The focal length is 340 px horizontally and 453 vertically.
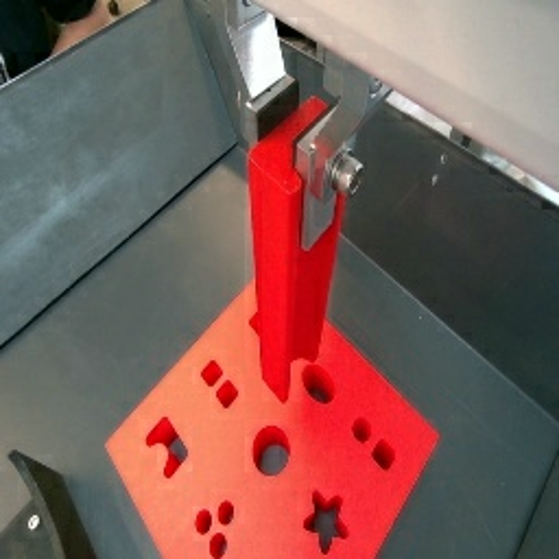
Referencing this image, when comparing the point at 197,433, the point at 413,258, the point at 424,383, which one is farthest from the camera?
the point at 413,258

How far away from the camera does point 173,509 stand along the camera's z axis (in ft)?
0.997

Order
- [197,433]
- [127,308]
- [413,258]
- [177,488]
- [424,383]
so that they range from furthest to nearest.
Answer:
[127,308] > [413,258] > [424,383] > [197,433] > [177,488]

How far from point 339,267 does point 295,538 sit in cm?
26.3

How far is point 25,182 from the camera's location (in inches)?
17.70

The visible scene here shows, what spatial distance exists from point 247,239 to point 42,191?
283 mm

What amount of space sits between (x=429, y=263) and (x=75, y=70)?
517 millimetres

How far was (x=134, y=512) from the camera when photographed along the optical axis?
35.1 cm

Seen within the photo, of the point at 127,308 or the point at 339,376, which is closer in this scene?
the point at 339,376

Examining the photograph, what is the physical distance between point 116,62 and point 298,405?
1.495 ft

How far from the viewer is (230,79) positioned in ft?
1.802

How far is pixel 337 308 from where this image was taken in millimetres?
438

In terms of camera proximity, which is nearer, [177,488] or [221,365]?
[177,488]

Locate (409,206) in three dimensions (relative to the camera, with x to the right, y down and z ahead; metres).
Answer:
(0.161, -0.065, 0.401)

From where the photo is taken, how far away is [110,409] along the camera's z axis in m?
0.401

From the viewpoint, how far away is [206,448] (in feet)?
1.067

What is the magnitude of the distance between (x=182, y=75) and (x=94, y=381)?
1.225 ft

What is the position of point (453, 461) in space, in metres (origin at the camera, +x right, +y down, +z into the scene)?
(0.187, 0.142, 0.351)

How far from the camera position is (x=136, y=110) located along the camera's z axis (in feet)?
1.692

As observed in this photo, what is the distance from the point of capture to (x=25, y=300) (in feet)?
1.481

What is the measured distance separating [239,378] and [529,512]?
29.9cm

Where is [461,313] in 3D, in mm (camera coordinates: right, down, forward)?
(222, 30, 399)
